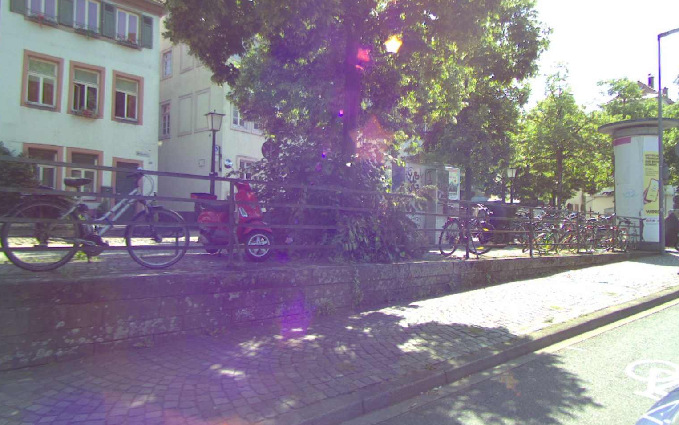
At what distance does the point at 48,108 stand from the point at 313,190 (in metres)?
13.8

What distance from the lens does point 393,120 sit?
1452 cm

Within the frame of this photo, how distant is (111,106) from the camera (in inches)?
671

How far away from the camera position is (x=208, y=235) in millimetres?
6828

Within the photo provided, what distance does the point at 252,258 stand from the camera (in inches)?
241

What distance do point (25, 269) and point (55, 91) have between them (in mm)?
14632

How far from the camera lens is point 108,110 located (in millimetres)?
16964

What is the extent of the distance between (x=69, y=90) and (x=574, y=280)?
17.3 metres

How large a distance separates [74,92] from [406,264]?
63.0 ft

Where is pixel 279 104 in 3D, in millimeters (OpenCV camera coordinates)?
(-1774, -3057, 12736)

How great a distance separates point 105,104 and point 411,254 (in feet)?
48.3

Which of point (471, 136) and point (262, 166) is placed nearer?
point (262, 166)

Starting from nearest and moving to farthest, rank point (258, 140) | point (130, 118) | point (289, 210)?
point (289, 210) → point (130, 118) → point (258, 140)

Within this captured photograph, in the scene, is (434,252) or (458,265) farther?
(434,252)

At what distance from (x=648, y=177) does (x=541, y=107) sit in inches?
345

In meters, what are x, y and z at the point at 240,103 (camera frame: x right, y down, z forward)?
(-3.06, -3.22, 13.31)

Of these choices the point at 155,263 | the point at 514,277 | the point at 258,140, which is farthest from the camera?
the point at 258,140

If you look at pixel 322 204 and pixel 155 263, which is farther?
pixel 322 204

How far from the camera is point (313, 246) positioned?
6.90 m

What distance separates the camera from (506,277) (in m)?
8.71

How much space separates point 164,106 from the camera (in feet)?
83.4

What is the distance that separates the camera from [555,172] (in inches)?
1093

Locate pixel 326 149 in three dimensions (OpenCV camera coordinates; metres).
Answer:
(-0.23, -1.00, 7.26)
